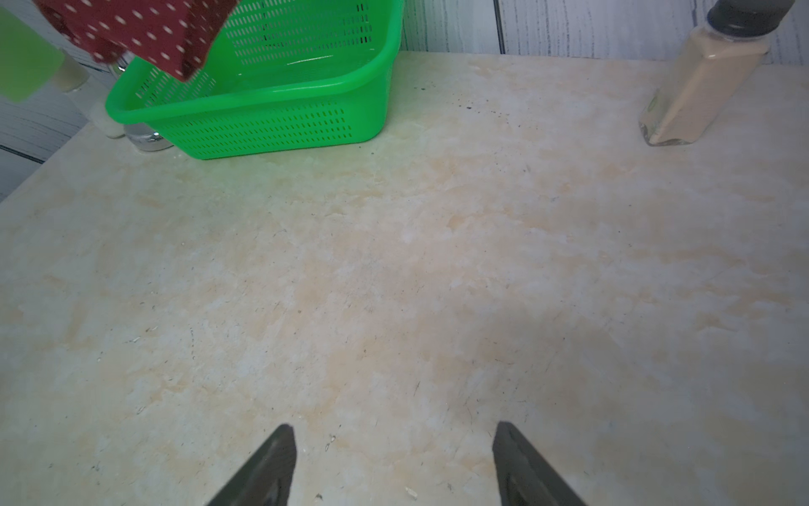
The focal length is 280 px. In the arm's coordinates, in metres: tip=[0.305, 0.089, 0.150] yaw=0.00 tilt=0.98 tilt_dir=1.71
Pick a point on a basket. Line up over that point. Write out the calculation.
Basket: pixel (262, 127)
Where the gripper would land: (434, 425)
Offset right in the picture ≈ -0.183 m
Offset up in the picture ≈ 0.285 m
Picture right, in the arm's axes = (cos(yaw), sin(yaw)) = (cos(0.00), sin(0.00)) = (1.000, 0.000)
Picture up, in the arm's axes = (-sin(yaw), cos(yaw)) = (0.000, 1.000)
Move = offset right × picture right + offset up × picture up = -0.183 × (1.000, 0.000) + 0.285 × (0.000, 1.000) = (-0.183, 0.285) m
New position = tip + move = (0.305, 0.089) + (-0.183, 0.285) = (0.122, 0.374) m
Distance to move = √((-0.183)² + 0.285²) = 0.339 m
Lined up before moving (within 0.02 m)? 0.339 ≥ 0.02, so no
